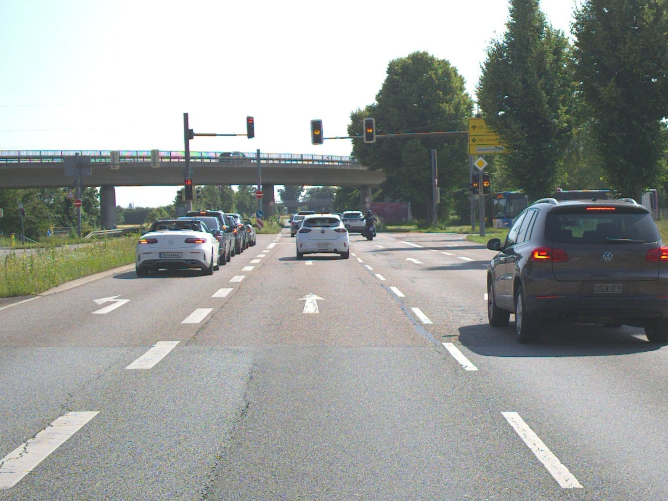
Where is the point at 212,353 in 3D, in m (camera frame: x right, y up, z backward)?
(-1.32, -1.12, -15.72)

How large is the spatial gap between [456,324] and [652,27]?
27050mm

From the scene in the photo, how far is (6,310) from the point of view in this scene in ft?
74.7

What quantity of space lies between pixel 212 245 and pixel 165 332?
53.5ft

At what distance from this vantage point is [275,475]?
333 inches

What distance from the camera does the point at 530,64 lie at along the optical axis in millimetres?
64749

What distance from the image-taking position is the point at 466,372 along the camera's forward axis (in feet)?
45.8

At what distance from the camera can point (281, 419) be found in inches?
420

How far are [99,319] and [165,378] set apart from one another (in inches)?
305

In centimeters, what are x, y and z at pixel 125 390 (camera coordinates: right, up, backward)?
(-181, -120, -1251)

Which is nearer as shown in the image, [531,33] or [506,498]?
[506,498]

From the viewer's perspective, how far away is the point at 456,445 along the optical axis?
9512 mm

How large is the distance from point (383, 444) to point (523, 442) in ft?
3.23

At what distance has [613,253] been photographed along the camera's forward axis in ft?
50.0

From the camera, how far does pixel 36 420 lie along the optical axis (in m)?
10.8

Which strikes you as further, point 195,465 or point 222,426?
point 222,426

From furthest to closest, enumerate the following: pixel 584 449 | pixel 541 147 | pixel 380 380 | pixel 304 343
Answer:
pixel 541 147
pixel 304 343
pixel 380 380
pixel 584 449

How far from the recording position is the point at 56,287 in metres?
27.6

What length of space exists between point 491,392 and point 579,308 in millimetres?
3094

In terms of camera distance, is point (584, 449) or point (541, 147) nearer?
point (584, 449)

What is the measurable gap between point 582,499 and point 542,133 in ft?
190

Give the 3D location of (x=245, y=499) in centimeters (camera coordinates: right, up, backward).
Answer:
(-48, -132, -770)

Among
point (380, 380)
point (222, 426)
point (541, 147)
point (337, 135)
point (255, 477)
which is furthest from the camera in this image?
point (337, 135)
